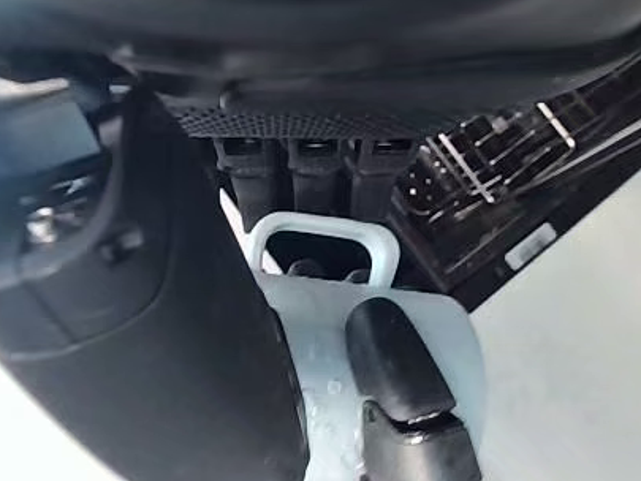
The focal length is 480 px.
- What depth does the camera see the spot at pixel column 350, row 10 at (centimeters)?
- Approximately 4.6 cm.
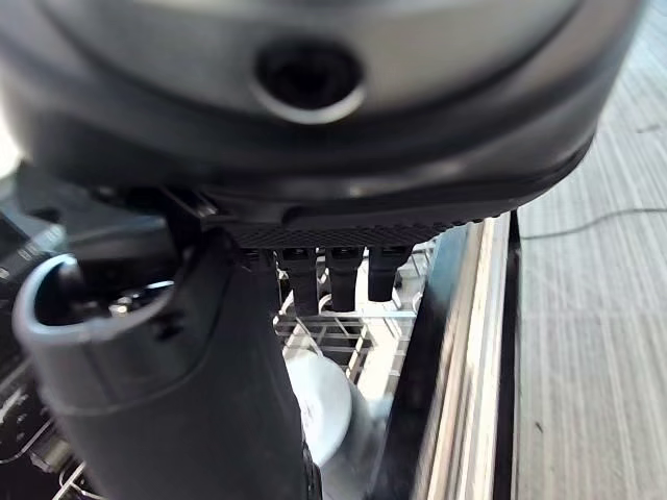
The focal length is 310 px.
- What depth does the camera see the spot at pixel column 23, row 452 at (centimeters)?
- Approximately 27.5 cm.
